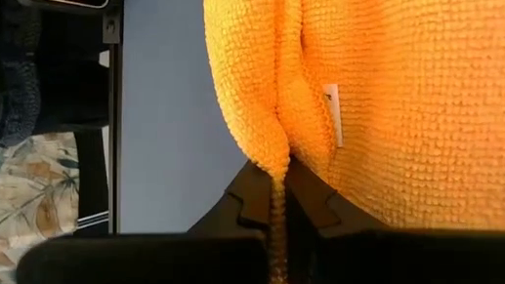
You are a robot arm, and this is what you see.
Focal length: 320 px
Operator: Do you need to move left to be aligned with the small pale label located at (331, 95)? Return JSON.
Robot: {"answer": false}
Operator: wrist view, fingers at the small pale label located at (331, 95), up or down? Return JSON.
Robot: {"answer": "up"}
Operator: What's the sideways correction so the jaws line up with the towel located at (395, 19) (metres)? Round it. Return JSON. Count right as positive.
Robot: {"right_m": 0.03}
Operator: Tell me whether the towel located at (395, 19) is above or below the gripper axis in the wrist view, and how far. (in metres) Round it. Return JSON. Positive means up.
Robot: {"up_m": 0.05}
